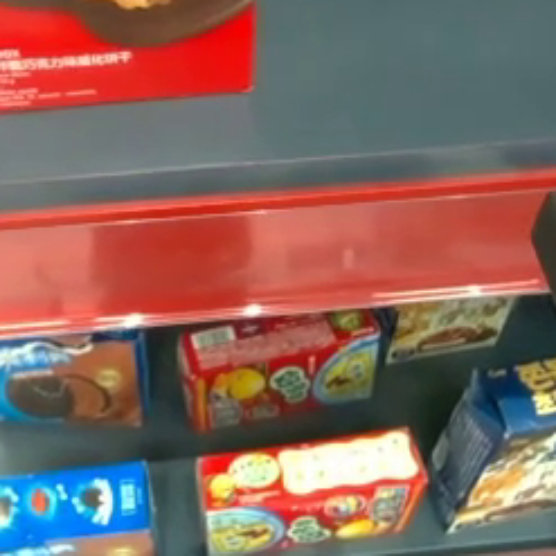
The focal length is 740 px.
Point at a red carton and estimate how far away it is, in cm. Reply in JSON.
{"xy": [307, 494], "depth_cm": 45.3}
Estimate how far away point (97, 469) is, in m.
0.461
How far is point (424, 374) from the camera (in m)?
0.580
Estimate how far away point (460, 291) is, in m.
0.225
